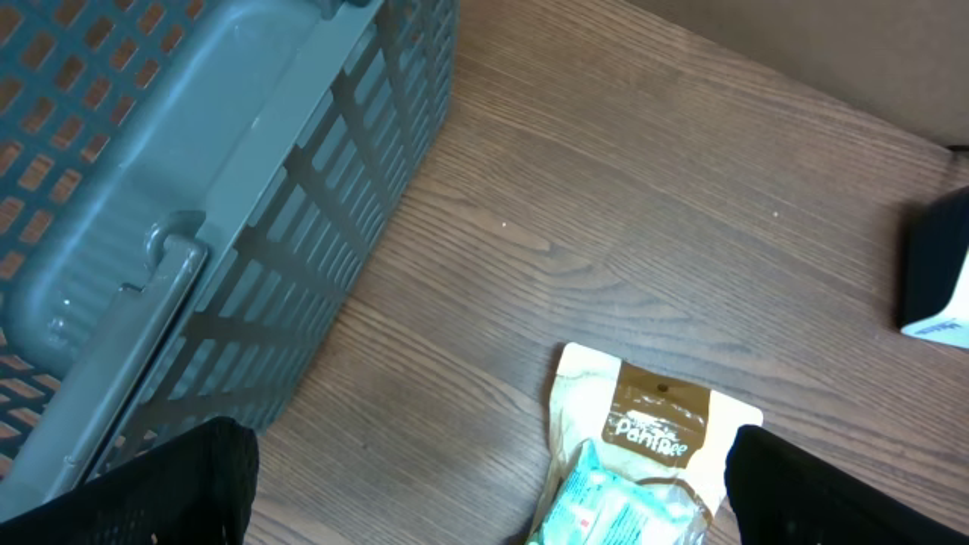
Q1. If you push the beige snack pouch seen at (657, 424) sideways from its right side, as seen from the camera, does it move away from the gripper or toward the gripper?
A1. toward the gripper

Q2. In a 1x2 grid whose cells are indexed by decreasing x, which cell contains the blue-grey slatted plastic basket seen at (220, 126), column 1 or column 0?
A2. column 1

